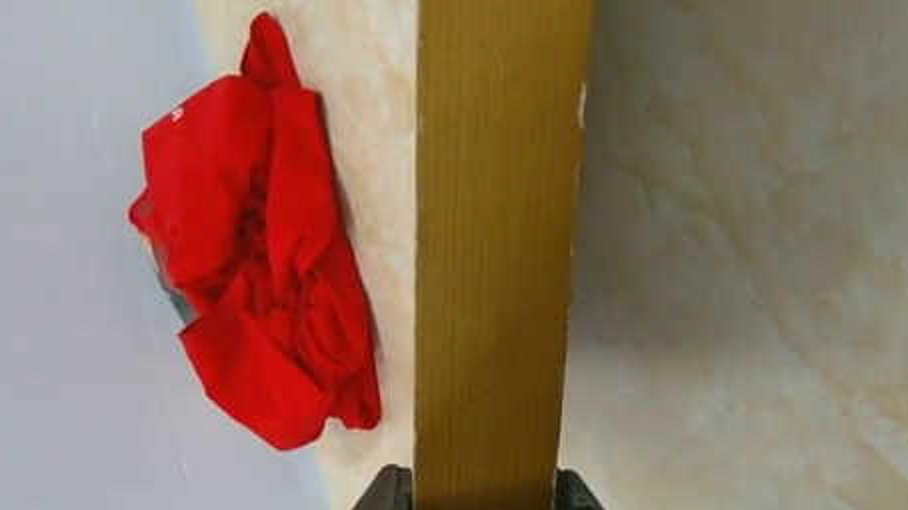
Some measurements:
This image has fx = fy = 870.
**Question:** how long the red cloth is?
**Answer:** approximately 232 millimeters

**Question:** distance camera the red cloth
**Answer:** approximately 550 millimeters

